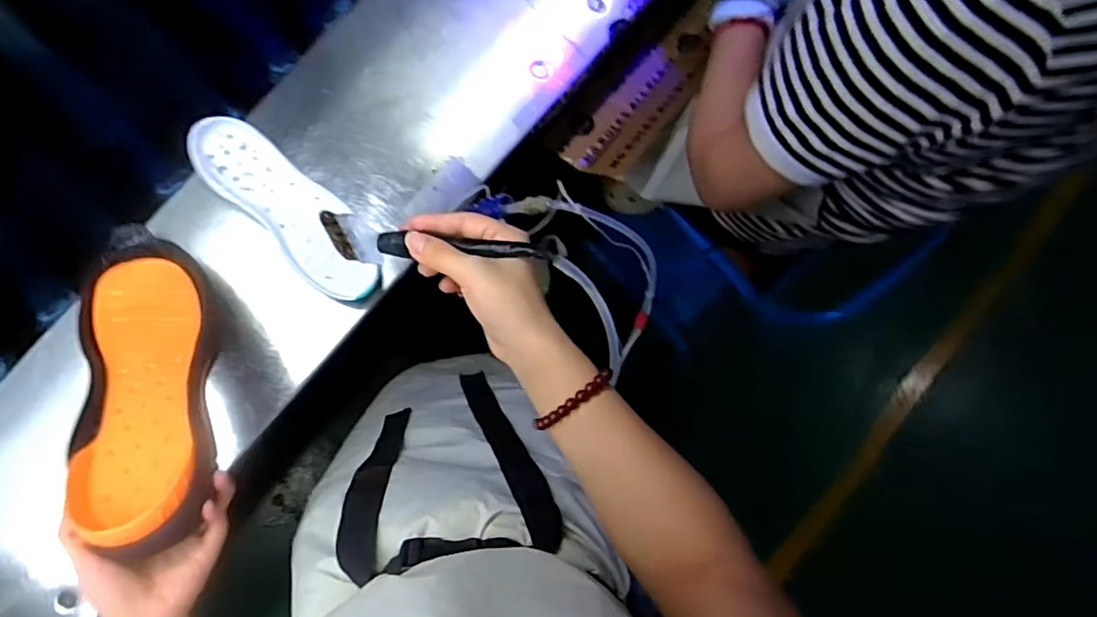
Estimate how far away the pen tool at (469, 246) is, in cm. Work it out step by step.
Edges: (376, 244), (535, 246)
Physical size across the view ~ 10.5 cm
Apparent size = sqrt((535 - 376)**2 + (246 - 244)**2) = 159 px
Focal length ~ 580 px
Distance = focal length * physical size / apparent size = 580 * 10.5 / 159 = 38.3 cm
